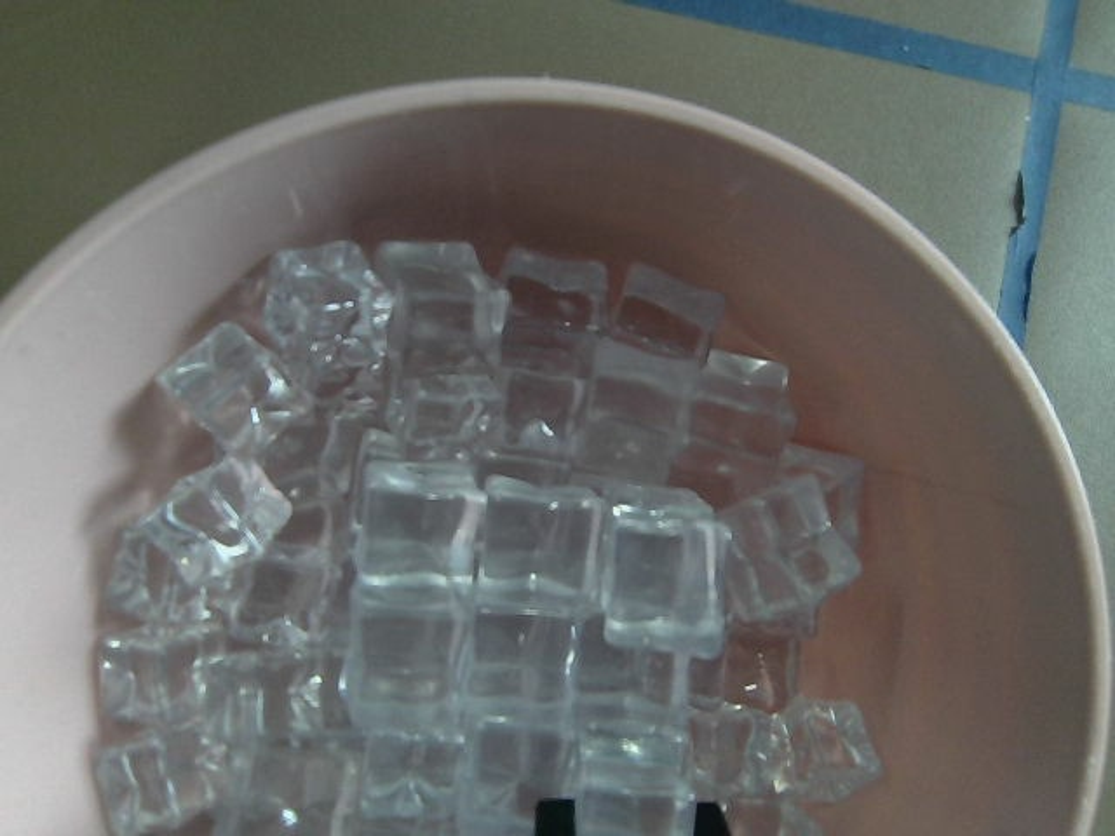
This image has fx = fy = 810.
In the photo, the pink bowl @ <966, 643> appears, relative to the ice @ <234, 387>, more to the right.
The ice is the target; the vertical direction the pink bowl @ <966, 643> needs to travel in the image is up.
